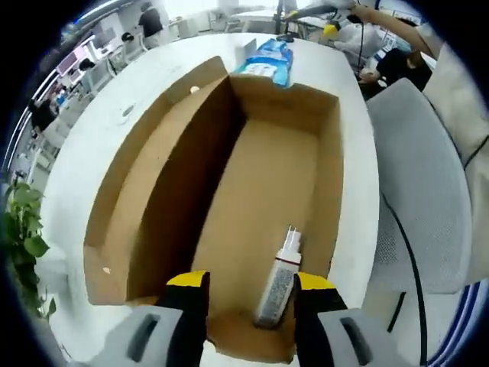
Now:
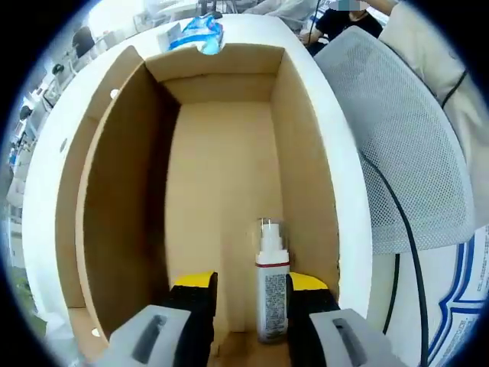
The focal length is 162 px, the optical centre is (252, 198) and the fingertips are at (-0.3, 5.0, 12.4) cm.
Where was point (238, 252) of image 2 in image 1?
[262, 247]
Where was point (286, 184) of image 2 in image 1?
[314, 205]
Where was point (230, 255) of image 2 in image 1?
[255, 247]
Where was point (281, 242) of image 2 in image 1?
[298, 247]
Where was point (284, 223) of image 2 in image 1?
[304, 234]
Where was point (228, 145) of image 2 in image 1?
[278, 163]
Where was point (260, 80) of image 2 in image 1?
[314, 117]
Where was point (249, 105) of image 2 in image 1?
[301, 135]
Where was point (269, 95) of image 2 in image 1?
[318, 131]
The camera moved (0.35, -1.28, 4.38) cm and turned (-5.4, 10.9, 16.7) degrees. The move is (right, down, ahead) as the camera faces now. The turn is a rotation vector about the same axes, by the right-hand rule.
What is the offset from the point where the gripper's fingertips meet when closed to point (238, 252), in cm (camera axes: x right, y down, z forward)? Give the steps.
Same point in image 1: (262, 247)
Lens distortion: small
Corrected for the turn = (262, 247) rotated by (5.4, -10.9, -16.7) degrees = (243, 230)
Disparity in y = 230 - 252 = -22 px
Pixels from centre = 230 - 198 = 32 px
Depth = (focal length * move down - pixels from centre * move ahead) / disparity = (162 * (-1.28) - 32 * 4.38) / (-22) = (-207.36 - 140.16) / (-22) = -347.52 / (-22) = 15.8 cm
Right of the camera: about -1.4 cm
Down from the camera: about 5.5 cm
Offset = (right, down, depth) - fingertips = (-1.4, 5.5, 15.8) - (-0.3, 5.0, 12.4) = (-1.1, 0.5, 3.4) cm
Between the fingers? no
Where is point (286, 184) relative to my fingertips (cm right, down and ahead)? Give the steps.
Same point in image 1: (314, 205)
Lens distortion: small
Corrected for the turn = (314, 205) rotated by (5.4, -10.9, -16.7) degrees = (279, 177)
Disparity in x = 279 - 286 = -7 px, too small to triangulate
Depth: about 15.2 cm
Right of the camera = (x - centre x) * depth / focal length = (286 - 252) * 15.2 / 162 = 3.2 cm
Down from the camera = (y - centre y) * depth / focal length = (184 - 198) * 15.2 / 162 = -1.3 cm
Offset = (right, down, depth) - fingertips = (3.2, -1.3, 15.2) - (-0.3, 5.0, 12.4) = (3.5, -6.3, 2.8) cm
Between the fingers? no
